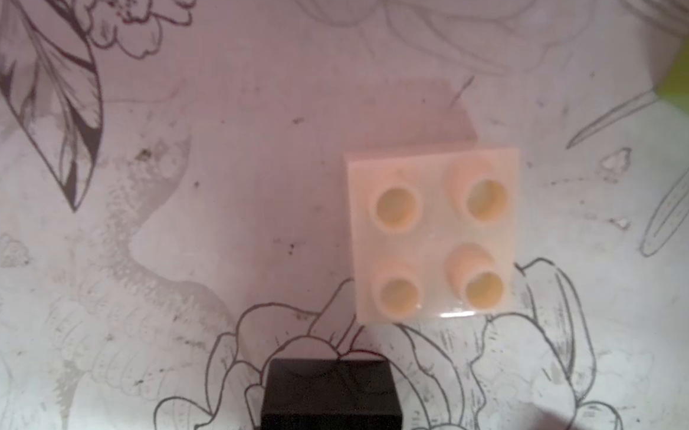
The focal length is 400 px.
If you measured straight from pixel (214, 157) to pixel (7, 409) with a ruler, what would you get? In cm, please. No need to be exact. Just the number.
9
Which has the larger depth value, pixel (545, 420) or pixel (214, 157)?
pixel (545, 420)
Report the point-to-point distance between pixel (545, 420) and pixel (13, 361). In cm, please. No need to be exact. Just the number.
14
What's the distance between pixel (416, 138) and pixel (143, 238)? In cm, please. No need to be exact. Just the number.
7
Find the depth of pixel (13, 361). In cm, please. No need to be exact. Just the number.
10
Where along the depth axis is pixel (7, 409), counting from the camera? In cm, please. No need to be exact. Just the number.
10
